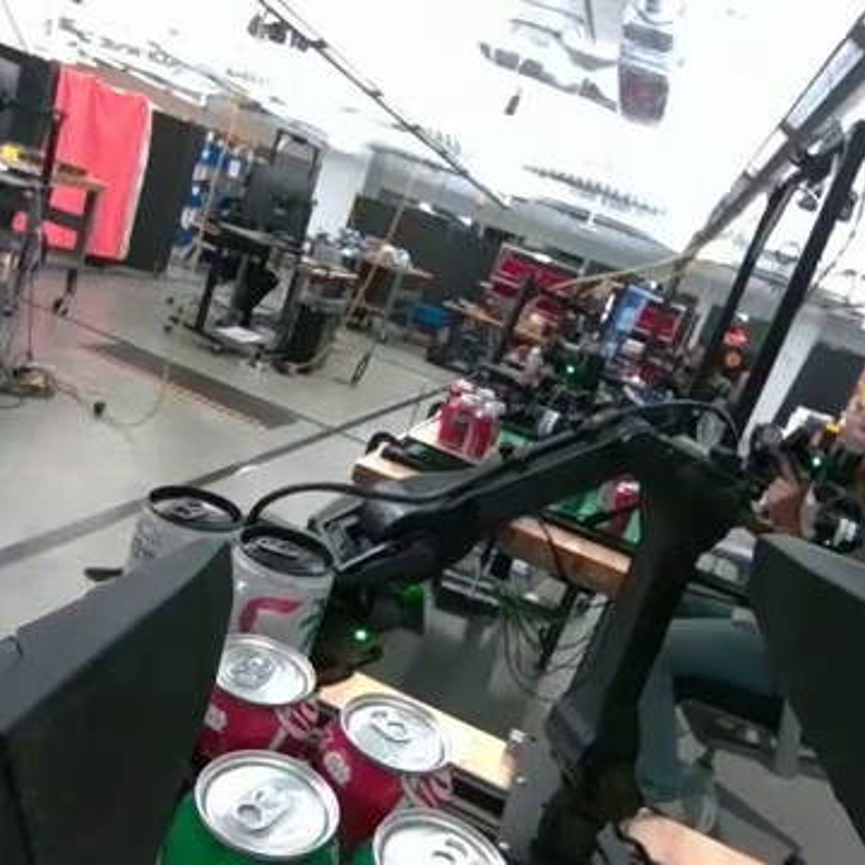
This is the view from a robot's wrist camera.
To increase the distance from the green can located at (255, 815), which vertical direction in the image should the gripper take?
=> up
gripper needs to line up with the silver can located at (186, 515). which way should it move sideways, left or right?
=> left
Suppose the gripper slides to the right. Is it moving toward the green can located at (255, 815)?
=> no
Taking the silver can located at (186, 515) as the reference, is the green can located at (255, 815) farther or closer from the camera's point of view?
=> closer
